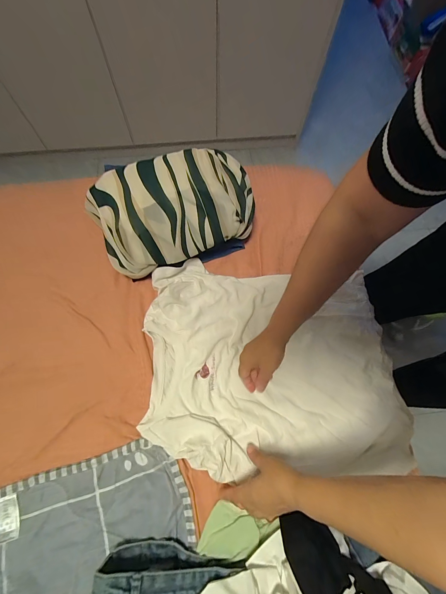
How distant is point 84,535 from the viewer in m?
0.468

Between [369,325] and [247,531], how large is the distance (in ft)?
1.551

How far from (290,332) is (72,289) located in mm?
508

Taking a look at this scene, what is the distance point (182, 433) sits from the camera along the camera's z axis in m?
0.497

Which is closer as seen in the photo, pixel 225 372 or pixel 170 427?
pixel 170 427

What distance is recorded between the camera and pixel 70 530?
46.9 cm

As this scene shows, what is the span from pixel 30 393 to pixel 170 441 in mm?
312

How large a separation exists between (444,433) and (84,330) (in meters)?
1.442

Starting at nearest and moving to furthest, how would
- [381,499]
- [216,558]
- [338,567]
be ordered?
[381,499], [338,567], [216,558]

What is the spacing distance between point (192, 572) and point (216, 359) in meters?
0.338

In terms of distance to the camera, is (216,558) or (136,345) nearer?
(216,558)

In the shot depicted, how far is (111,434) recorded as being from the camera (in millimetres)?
518

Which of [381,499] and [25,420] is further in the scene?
[25,420]

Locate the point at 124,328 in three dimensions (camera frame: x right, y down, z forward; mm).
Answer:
(-224, 73, 612)

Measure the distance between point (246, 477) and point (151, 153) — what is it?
163.3 centimetres

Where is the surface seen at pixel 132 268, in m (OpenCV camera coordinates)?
(-0.192, -0.061, 0.570)

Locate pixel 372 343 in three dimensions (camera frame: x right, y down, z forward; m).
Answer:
(0.332, 0.104, 0.597)

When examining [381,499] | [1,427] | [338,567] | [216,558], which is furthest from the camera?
[1,427]

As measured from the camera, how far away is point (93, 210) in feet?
2.011

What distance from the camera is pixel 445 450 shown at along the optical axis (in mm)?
1099

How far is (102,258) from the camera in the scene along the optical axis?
63.9 centimetres

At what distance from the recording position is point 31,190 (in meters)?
0.708

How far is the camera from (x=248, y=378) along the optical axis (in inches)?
18.93
